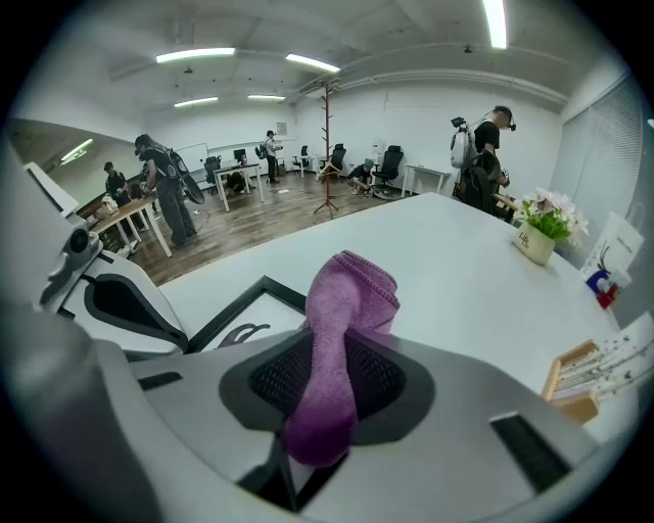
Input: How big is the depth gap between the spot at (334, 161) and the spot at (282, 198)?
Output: 112cm
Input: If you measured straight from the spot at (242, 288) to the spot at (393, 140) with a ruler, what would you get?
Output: 460cm
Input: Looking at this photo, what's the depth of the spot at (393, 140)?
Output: 319cm
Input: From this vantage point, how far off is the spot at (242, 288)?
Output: 17cm
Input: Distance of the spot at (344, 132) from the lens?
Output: 413cm
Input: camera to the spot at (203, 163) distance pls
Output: 395cm
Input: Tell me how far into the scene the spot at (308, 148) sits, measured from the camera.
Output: 531cm
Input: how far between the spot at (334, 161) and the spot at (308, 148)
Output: 194cm
